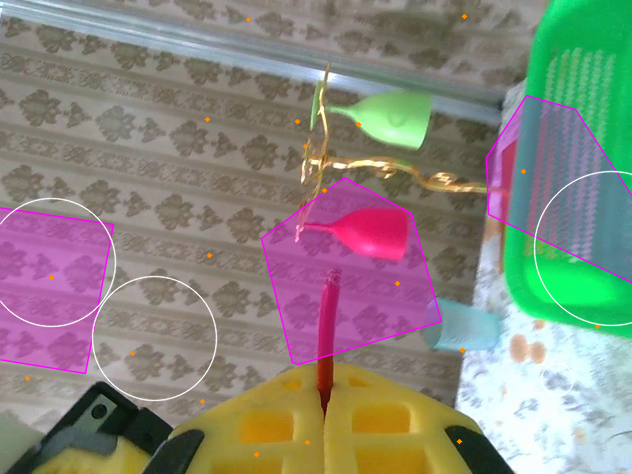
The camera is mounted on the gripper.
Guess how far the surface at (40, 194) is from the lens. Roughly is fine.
That's 696 millimeters.
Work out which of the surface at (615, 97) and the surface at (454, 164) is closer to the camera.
The surface at (615, 97) sits closer.
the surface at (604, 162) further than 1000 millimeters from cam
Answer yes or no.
No
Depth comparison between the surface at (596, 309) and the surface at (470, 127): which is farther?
It would be the surface at (470, 127).
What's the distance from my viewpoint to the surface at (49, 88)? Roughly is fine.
About 700 millimeters.
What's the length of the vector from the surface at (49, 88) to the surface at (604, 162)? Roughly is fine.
Estimated: 879 millimeters.
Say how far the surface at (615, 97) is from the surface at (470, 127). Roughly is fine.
approx 355 millimeters
